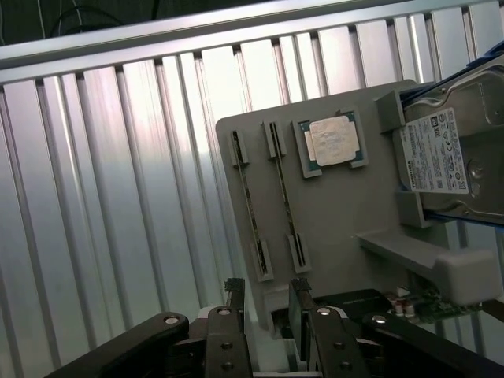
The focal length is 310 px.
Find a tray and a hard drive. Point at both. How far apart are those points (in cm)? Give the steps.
Tray: at (347, 220), depth: about 30.8 cm
Hard drive: at (450, 154), depth: about 22.4 cm
Difference in the image plane: about 7.4 cm
Depth difference = 30.8 - 22.4 = 8.4 cm
Total distance = sqrt(difference in the image plane^2 + depth difference^2) = sqrt(7.4^2 + 8.4^2) = 11.2 cm
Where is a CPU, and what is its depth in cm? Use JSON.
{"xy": [332, 142], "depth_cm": 29.3}
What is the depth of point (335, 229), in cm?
30.8
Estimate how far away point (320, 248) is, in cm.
30.7
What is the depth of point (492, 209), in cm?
19.8
